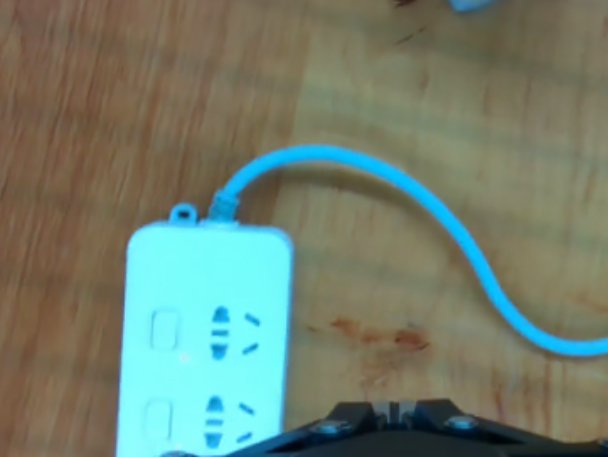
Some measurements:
- Quick one: depth of point 88,19? No need to be exact. Tell me briefly.
- The estimated depth of point 88,19 from the camera is 38cm.
- From the camera, how far is point 172,304? No need to be exact. Tell me briefly.
- The distance from the camera to point 172,304 is 36cm.
- distance from camera to point 288,196? No need to be exact. Tell me briefly.
- Point 288,196 lies at roughly 39cm from the camera.
- Camera distance of point 364,93? No need to be exact. Tell me briefly.
- The range from the camera to point 364,93 is 38cm.
- What's the depth to point 74,17? No need to be exact. Tell me briefly.
- Measured from the camera, point 74,17 is 38cm away.
- how far away is point 27,440 from the camera in this shot
No need to be exact. Tell me briefly.
- The depth of point 27,440 is 40cm.
- In this picture, how far from the camera is point 607,123? No need to be exact. Tell me briefly.
- In this image, the depth of point 607,123 is roughly 38cm.
